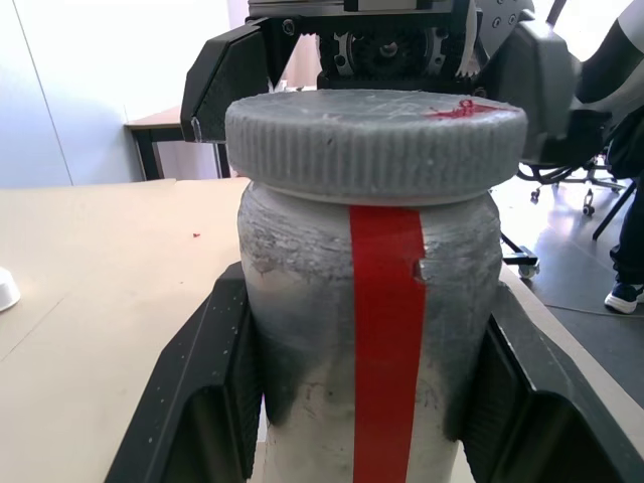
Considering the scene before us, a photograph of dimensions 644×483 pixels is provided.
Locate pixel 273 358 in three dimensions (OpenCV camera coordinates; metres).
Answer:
(-0.009, 0.020, 0.069)

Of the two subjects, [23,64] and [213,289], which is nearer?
[213,289]

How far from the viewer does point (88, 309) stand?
32.5 centimetres

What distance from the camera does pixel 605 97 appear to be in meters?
0.29

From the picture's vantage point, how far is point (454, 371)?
0.213 ft

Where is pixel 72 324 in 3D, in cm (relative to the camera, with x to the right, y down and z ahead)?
(-19.7, 6.5, 30.7)

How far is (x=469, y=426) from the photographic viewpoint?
0.240ft

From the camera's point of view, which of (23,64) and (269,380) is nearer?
(269,380)

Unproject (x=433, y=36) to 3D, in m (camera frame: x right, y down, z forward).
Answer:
(0.039, -0.072, 0.138)

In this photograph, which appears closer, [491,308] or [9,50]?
[491,308]

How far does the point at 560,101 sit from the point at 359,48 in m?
0.08

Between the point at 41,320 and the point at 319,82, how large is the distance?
301 mm

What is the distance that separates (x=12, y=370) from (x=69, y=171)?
32.88 inches

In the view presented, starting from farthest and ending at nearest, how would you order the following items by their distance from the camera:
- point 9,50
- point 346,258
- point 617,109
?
point 9,50 > point 617,109 > point 346,258

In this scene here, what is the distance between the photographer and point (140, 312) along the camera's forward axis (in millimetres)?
317

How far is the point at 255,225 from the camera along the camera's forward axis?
2.48 inches

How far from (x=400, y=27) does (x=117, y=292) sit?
32.2cm

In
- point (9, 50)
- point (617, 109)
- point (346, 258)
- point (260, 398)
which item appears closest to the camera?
point (346, 258)

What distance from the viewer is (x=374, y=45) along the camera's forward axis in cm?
14.3

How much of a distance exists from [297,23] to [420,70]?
0.05 meters

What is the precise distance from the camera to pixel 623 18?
0.28 m

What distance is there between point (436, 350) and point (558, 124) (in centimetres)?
5.6

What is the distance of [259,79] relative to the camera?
0.12m
